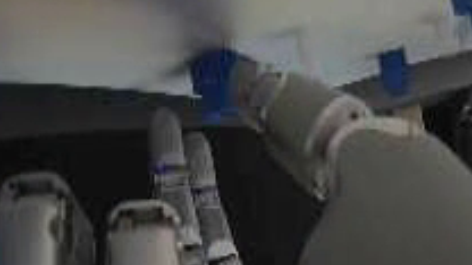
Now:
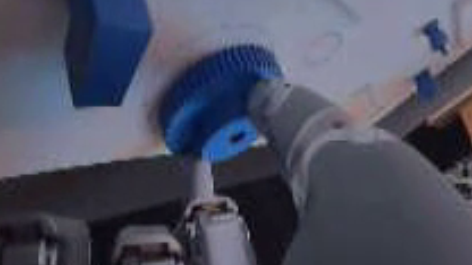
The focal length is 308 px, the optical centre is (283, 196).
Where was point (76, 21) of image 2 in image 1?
moved
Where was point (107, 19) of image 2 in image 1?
moved
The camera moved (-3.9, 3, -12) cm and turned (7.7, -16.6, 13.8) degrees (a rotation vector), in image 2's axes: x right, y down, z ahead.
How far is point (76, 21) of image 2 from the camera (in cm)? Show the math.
Same point in image 1: it moved, so can't triangulate
Estimated depth ≈ 5.3 cm
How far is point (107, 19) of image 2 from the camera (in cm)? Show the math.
Same point in image 1: it moved, so can't triangulate
Estimated depth ≈ 4.7 cm
